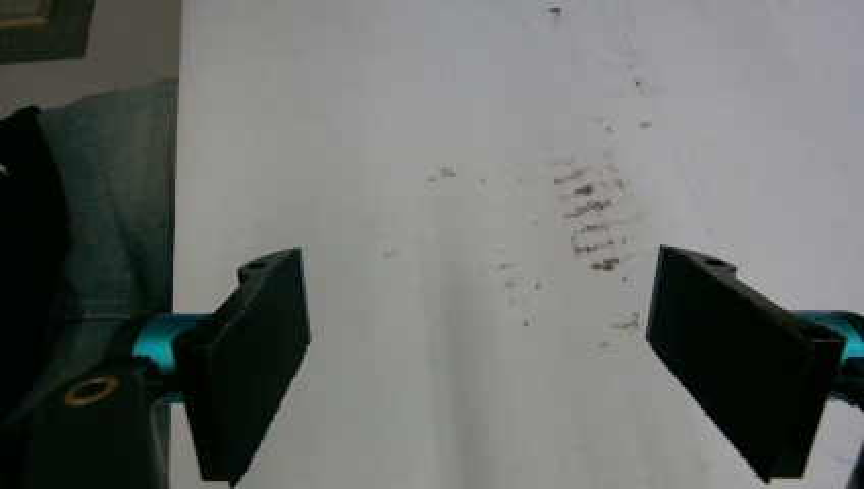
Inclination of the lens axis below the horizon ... 71 deg
